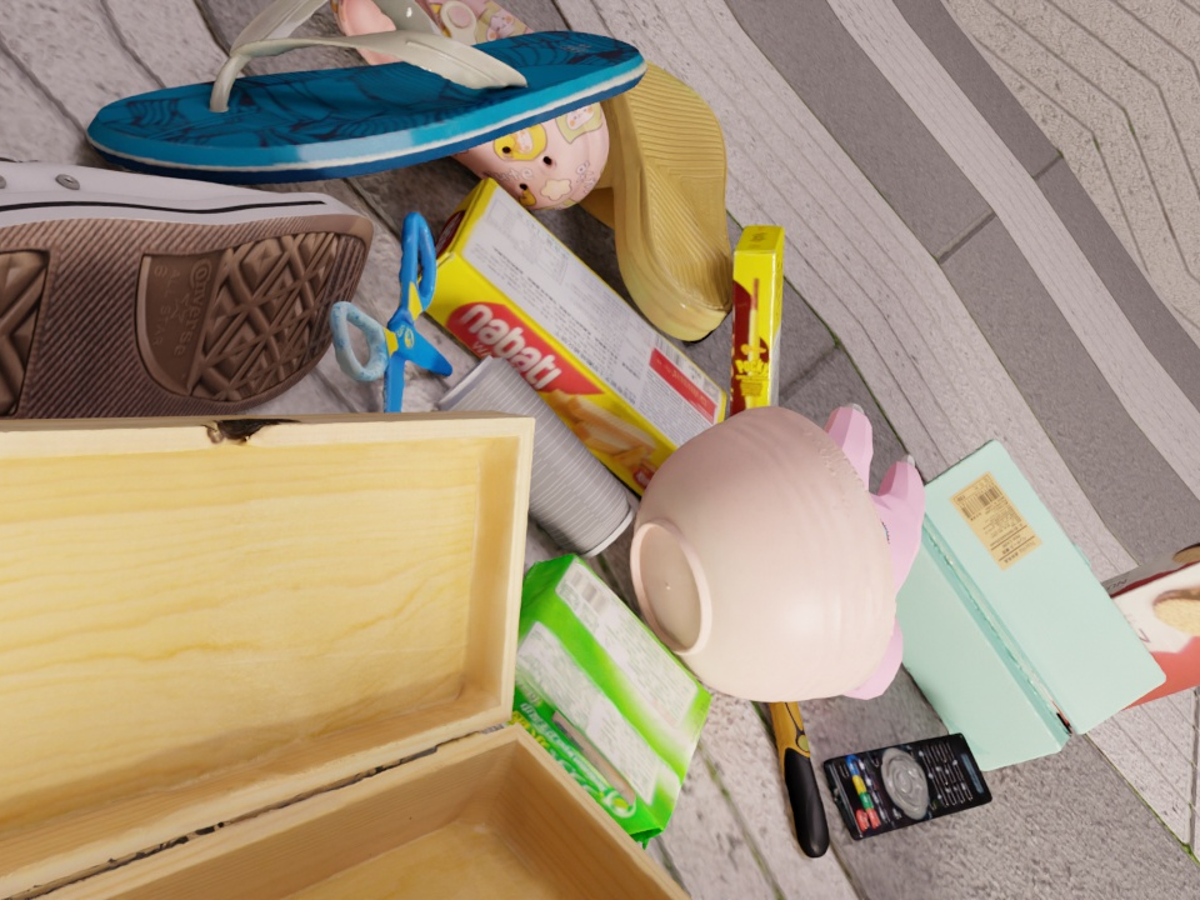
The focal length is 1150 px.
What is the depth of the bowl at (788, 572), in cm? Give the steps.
Edge pixels: (769, 406), (769, 702)
Actual span parallel to the image plane ≈ 14.5 cm
Span in pixels = 702 - 406 = 296 px
Distance = focal length × actual span / span in pixels = 1150 × 14.5 / 296 = 56.3 cm
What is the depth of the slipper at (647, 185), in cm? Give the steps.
Edge pixels: (654, 63), (668, 336)
Actual span parallel to the image plane ≈ 18.2 cm
Span in pixels = √((668 - 654)² + (336 - 63)²) = 273 px
Distance = focal length × actual span / span in pixels = 1150 × 18.2 / 273 = 76.7 cm
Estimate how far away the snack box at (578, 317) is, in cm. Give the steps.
Edge pixels: (440, 229), (680, 445)
Actual span parallel to the image plane ≈ 18.3 cm
Span in pixels = √((680 - 440)² + (445 - 229)²) = 323 px
Distance = focal length × actual span / span in pixels = 1150 × 18.3 / 323 = 65.2 cm
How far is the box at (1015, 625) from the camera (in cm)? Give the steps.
Edge pixels: (928, 484), (1096, 728)
Actual span parallel to the image plane ≈ 19.0 cm
Span in pixels = √((1096 - 928)² + (728 - 484)²) = 296 px
Distance = focal length × actual span / span in pixels = 1150 × 19.0 / 296 = 73.8 cm
